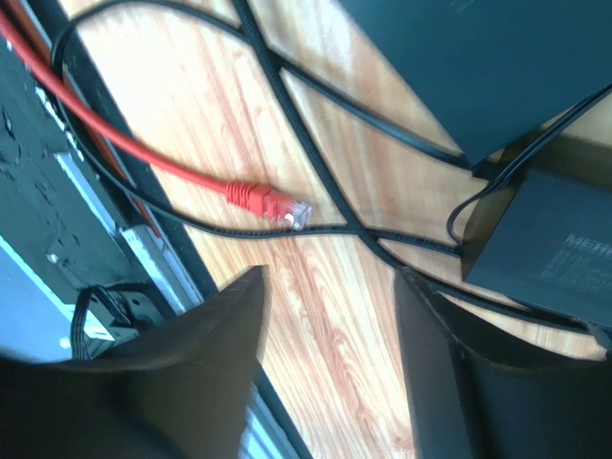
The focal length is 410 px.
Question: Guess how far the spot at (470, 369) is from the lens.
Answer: 6.8 cm

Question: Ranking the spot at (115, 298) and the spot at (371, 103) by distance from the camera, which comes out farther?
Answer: The spot at (115, 298)

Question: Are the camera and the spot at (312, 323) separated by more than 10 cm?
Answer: Yes

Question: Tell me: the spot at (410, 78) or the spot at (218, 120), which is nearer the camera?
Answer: The spot at (410, 78)

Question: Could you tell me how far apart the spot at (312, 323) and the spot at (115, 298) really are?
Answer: 15.4 cm

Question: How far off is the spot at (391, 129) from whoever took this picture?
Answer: 15.9 cm

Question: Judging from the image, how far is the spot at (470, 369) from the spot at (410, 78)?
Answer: 9.4 cm

